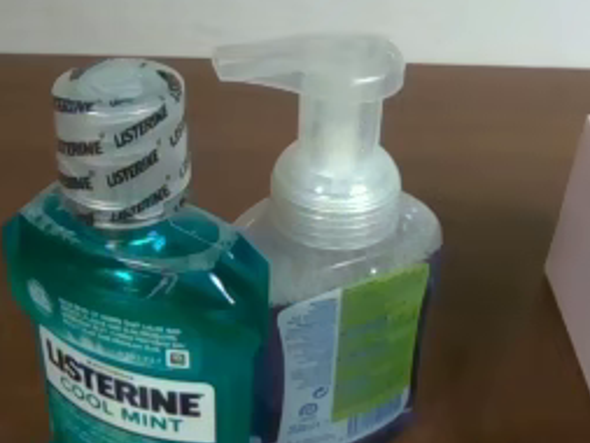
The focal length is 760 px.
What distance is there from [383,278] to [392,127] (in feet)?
1.000

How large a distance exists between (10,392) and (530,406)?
8.69 inches

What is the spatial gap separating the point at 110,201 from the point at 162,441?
7.8 cm

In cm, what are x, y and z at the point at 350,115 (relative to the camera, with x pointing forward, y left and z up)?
(21.7, -1.6, 3.1)

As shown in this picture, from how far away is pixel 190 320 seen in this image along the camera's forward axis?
191 mm

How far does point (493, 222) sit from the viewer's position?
1.434 feet

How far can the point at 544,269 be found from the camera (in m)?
0.405

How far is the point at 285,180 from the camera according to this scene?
0.236m

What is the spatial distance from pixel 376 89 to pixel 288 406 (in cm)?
11.6

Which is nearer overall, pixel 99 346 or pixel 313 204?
pixel 99 346

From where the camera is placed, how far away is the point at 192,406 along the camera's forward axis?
0.686ft

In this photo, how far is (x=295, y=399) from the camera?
0.263 meters

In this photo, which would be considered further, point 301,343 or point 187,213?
point 301,343

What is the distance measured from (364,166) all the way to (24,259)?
0.329 feet

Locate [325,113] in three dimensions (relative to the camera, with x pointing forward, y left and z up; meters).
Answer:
(0.217, -0.009, 0.031)

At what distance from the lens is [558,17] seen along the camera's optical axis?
0.601 metres

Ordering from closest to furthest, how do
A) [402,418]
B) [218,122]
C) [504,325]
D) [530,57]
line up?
[402,418]
[504,325]
[218,122]
[530,57]

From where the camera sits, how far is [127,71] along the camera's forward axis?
6.85 inches

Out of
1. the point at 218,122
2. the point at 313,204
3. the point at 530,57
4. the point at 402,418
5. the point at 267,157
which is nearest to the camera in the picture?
the point at 313,204

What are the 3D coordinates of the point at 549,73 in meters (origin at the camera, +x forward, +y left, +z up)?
(0.609, -0.207, 0.121)

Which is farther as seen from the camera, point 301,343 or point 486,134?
point 486,134

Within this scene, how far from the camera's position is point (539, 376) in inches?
13.50

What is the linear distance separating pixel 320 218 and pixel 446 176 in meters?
0.262
